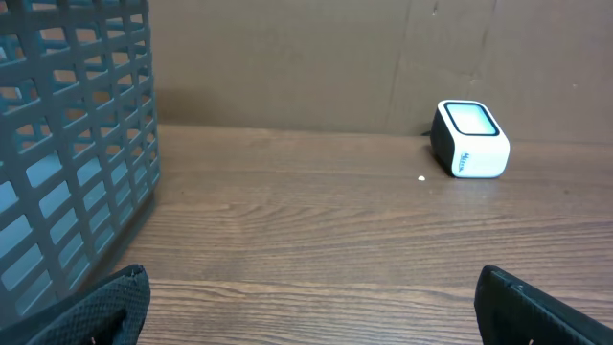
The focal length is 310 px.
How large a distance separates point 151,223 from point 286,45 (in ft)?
1.201

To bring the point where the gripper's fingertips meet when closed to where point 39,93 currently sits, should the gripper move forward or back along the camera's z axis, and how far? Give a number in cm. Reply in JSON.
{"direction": "forward", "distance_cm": 8.5}

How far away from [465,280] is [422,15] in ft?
1.399

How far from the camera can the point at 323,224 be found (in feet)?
1.247

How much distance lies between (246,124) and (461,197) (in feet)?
1.330

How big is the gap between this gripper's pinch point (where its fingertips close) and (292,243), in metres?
0.259

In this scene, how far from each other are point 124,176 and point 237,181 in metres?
0.182

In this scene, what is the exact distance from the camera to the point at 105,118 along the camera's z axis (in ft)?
0.864

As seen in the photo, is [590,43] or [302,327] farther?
[590,43]

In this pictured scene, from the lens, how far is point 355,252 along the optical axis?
0.343 m

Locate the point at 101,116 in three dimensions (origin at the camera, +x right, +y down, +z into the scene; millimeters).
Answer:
(-160, -45, 240)

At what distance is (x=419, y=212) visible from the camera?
1.344ft

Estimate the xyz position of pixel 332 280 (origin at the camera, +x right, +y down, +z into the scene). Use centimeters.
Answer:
(2.6, 10.6, 30.9)

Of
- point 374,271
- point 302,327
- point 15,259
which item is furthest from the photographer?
point 374,271

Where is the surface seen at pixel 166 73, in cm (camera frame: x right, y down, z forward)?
(-25.9, -18.5, 56.9)

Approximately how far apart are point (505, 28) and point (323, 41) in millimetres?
313

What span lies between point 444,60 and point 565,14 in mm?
201

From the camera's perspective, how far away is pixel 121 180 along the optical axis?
280 mm

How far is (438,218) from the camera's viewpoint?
40.1 centimetres

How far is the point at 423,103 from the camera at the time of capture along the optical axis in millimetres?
595

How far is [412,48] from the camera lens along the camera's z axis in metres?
0.545

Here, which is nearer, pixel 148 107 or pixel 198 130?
pixel 148 107

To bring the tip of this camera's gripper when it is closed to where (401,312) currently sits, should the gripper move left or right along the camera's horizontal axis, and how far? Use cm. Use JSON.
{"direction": "right", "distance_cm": 8.7}

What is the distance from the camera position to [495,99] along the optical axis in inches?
23.28

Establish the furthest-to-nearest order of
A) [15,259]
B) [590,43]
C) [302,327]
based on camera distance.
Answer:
1. [590,43]
2. [302,327]
3. [15,259]

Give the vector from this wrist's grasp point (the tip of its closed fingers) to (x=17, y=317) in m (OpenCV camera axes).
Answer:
(-0.170, 0.051, 0.088)

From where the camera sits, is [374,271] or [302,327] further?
[374,271]
